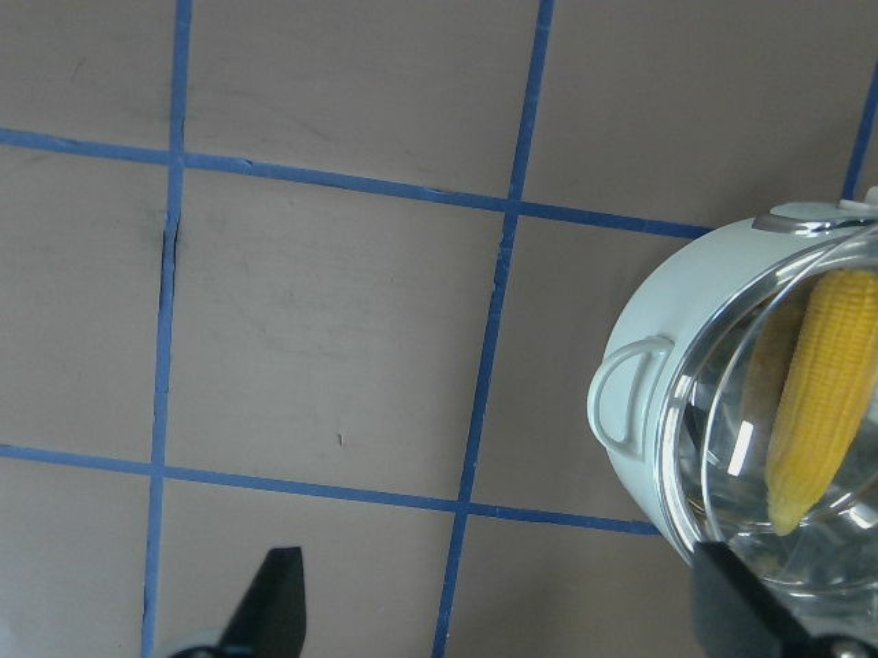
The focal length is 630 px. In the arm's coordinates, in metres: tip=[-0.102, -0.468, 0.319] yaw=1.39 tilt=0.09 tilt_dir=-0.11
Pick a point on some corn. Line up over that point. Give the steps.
Corn: at (833, 369)
Where the gripper would land: (456, 323)
Error right in the image ≈ 0.230 m
Error up in the image ≈ -0.015 m
Image right, in the arm's axes = (cos(yaw), sin(yaw)) = (cos(1.39), sin(1.39)) = (0.180, 0.984)
Image up, in the arm's axes = (-sin(yaw), cos(yaw)) = (-0.984, 0.180)
Move = error right · image right + error up · image up = 0.230 · (0.180, 0.984) + (-0.015) · (-0.984, 0.180) = (0.056, 0.224) m
New position = tip + move = (-0.102, -0.468) + (0.056, 0.224) = (-0.046, -0.244) m
Length of the move = √(0.056² + 0.224²) = 0.231 m
Lined up before moving (within 0.02 m)? 0.231 ≥ 0.02, so no
